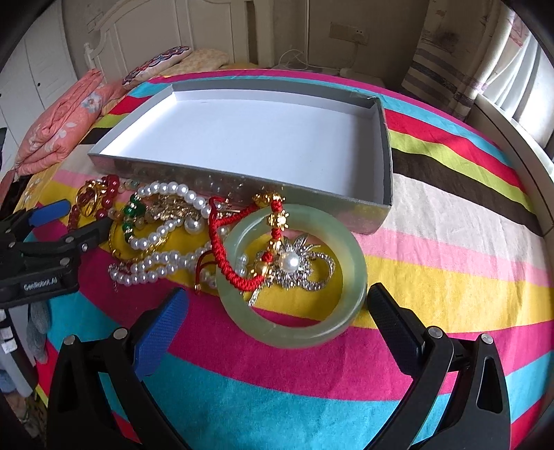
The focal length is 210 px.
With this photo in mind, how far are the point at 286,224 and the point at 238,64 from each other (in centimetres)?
105.6

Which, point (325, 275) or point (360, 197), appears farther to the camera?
point (360, 197)

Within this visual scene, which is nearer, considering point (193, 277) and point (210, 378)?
point (210, 378)

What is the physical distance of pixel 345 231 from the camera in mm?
113

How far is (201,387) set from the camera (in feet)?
0.281

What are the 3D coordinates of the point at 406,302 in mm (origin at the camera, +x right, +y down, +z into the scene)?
(78, 45, 109)

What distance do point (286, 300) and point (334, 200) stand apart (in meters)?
0.061

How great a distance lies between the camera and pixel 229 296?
0.097 metres

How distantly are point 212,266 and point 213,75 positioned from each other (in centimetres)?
39.5

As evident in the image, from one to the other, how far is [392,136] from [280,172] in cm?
14.6

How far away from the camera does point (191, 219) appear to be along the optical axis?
12.8cm

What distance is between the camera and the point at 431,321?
0.100m

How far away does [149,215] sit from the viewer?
13.3 cm

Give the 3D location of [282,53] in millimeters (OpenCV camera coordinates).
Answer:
(16, -845, 772)

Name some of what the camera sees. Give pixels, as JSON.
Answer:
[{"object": "pale green jade bangle", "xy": [350, 249]}]

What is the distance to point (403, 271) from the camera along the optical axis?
0.391 ft

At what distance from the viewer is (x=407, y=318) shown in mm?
73

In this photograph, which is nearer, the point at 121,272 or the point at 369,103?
the point at 121,272
